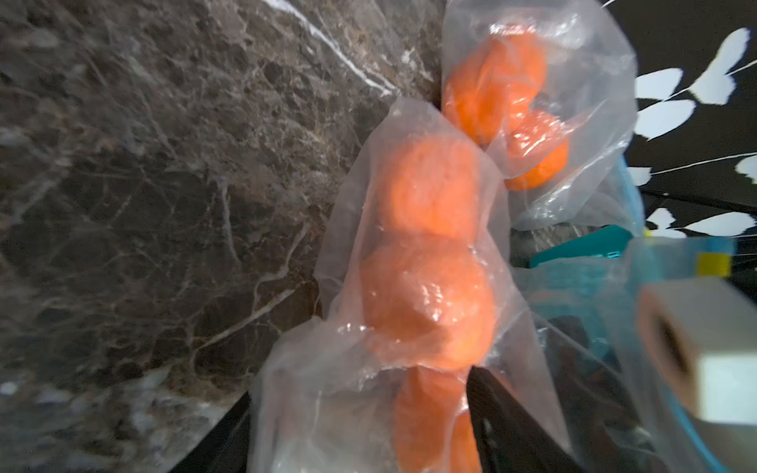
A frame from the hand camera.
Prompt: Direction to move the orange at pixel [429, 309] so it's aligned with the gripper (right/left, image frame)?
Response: left

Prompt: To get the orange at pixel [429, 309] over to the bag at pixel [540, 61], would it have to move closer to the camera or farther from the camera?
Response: farther

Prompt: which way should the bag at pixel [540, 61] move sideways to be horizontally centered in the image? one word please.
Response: left

